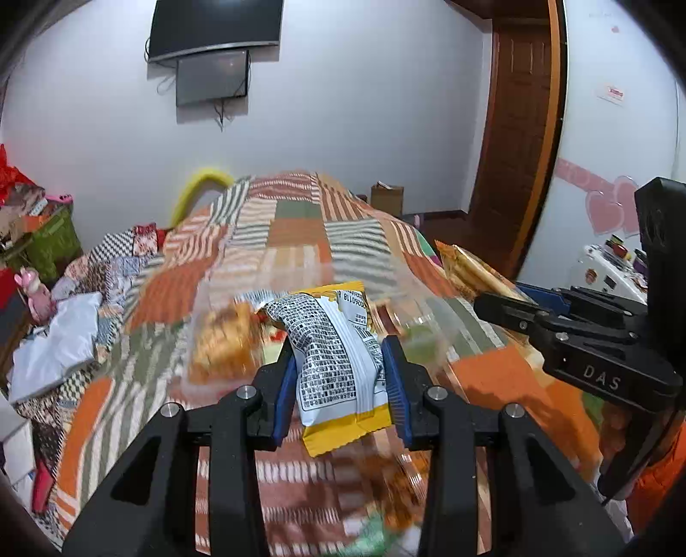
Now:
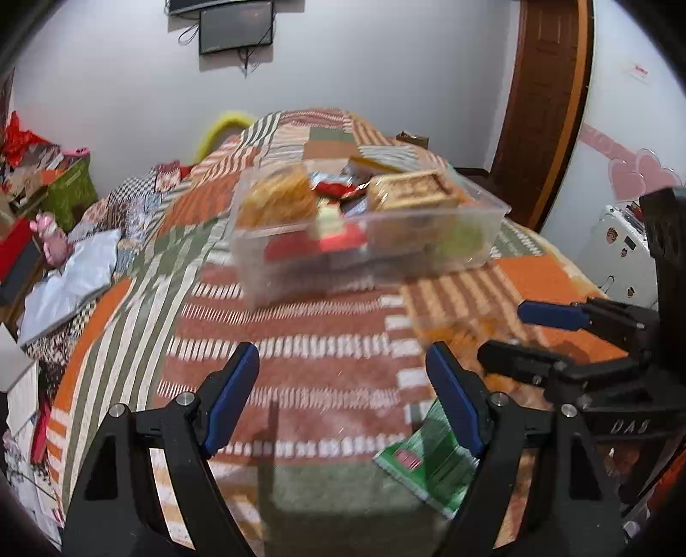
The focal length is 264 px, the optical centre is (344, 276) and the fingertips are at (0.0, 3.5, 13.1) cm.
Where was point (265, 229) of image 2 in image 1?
[213, 385]
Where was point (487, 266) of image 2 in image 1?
[442, 373]
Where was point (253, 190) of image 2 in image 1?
[201, 343]
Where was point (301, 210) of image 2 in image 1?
[240, 373]
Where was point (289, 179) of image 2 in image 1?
[229, 343]
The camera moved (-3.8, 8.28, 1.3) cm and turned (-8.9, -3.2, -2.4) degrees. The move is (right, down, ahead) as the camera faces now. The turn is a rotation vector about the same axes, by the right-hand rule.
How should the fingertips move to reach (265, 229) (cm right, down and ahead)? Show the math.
Match in image 1: (213, 385)
Lens distortion: too large to triangulate
Depth ~ 17.1 cm
Right of the camera ~ -5.3 cm
Down from the camera ~ -3.2 cm
From the fingertips = (right, down, depth) - fingertips = (-5.3, -3.2, 17.1) - (0.0, 3.5, 13.1) = (-5.3, -6.7, 4.0) cm
Between the fingers? no
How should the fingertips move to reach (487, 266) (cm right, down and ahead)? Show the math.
Match in image 1: (442, 373)
Lens distortion: too large to triangulate
Depth ~ 26.2 cm
Right of the camera ~ 15.9 cm
Down from the camera ~ -1.1 cm
From the fingertips = (right, down, depth) - fingertips = (15.9, -1.1, 26.2) - (0.0, 3.5, 13.1) = (15.9, -4.6, 13.1) cm
Between the fingers? no
